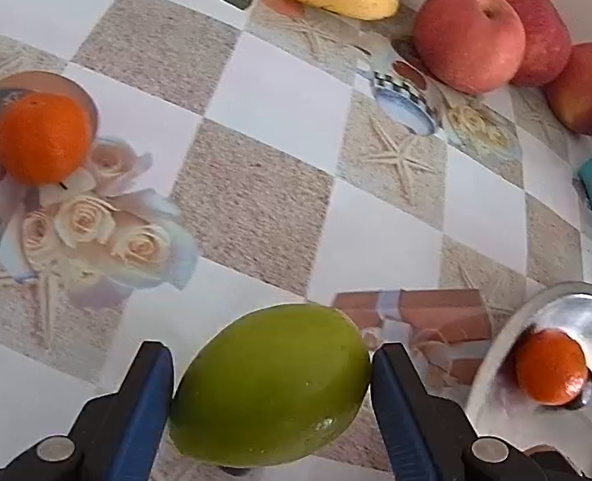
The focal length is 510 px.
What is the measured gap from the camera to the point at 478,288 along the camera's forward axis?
9.98 inches

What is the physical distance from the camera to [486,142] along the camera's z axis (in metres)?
0.306

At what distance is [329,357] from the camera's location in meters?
0.117

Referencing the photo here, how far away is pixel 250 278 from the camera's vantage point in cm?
20.0

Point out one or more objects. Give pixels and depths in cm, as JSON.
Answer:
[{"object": "loose orange", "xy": [43, 137], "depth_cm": 15.5}, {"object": "green mango", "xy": [269, 384], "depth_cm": 11.0}]

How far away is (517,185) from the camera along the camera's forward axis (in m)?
0.304

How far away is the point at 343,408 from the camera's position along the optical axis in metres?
0.117

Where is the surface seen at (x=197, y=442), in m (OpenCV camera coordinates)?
(-0.023, 0.049, 0.112)

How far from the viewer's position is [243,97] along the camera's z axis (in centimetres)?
23.1

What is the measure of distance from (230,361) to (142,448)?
32mm

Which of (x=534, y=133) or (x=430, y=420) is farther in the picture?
(x=534, y=133)

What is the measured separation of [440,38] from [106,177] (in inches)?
8.38

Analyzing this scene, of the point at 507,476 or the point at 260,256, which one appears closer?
the point at 507,476

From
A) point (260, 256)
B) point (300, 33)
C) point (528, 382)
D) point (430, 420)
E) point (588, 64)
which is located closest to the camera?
point (430, 420)

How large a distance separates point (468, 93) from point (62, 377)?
30.1cm

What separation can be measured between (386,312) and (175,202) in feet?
0.341

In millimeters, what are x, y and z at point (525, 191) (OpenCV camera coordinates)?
(151, -31, 305)

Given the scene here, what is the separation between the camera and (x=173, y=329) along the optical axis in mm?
180
